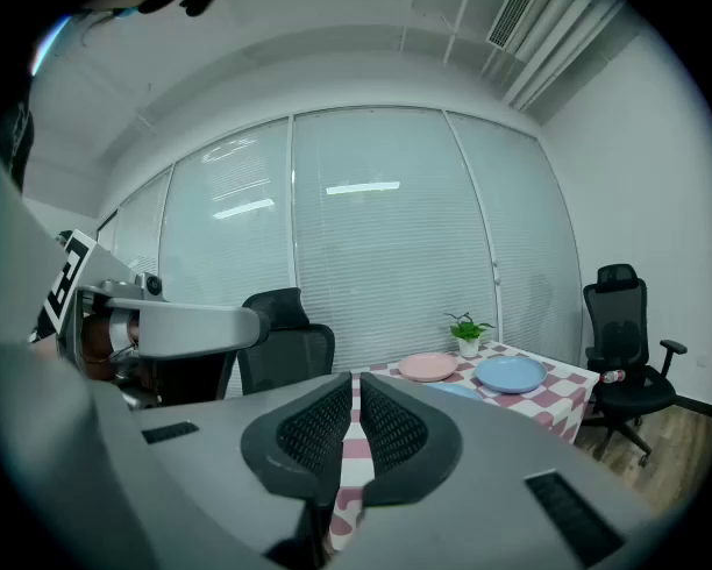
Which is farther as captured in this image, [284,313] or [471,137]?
[471,137]

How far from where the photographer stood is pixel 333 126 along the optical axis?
0.93 m

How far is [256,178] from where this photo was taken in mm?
895

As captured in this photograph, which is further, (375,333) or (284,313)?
(375,333)

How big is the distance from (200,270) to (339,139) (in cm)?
118.1

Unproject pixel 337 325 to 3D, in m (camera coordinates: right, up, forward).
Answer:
(-0.091, -0.204, 0.874)

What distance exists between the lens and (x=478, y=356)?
69.8 centimetres

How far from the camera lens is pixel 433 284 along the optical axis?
0.89 m

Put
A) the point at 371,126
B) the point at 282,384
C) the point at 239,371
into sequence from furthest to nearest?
1. the point at 371,126
2. the point at 239,371
3. the point at 282,384

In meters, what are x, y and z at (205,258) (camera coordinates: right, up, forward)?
(-0.910, 0.160, 0.864)

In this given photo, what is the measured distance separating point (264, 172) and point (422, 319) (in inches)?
49.43

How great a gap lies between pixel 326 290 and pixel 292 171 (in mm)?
734

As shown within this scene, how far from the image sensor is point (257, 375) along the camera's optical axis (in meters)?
0.70

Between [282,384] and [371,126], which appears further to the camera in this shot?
[371,126]

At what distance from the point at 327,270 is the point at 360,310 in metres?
0.26

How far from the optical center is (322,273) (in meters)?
0.89

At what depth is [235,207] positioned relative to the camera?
88.4 centimetres

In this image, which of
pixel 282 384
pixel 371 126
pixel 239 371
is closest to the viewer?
pixel 282 384

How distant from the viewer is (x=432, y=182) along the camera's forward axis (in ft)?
2.98

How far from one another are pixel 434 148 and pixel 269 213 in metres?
1.11

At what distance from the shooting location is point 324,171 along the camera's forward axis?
90.7 centimetres

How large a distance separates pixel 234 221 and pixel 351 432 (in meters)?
1.15

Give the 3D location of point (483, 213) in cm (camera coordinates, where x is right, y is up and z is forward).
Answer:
(77.1, 43.4, 88.7)
